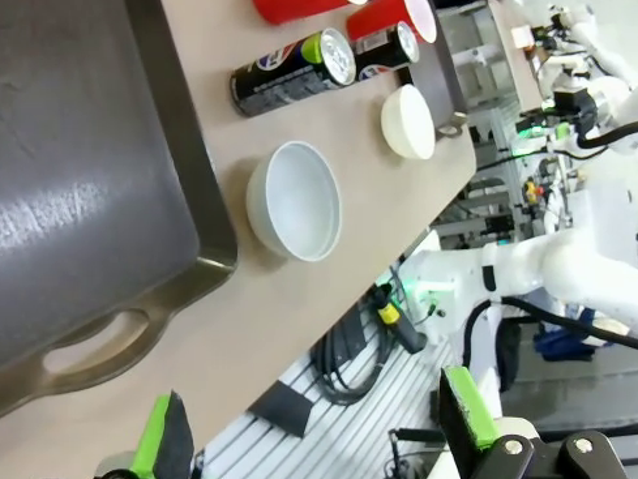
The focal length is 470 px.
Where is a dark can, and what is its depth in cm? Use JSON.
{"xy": [313, 65], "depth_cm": 38.1}
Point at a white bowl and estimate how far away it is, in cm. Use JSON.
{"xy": [294, 204], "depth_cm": 46.8}
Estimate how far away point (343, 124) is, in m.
0.603
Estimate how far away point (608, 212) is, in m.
2.048
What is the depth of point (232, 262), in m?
0.378
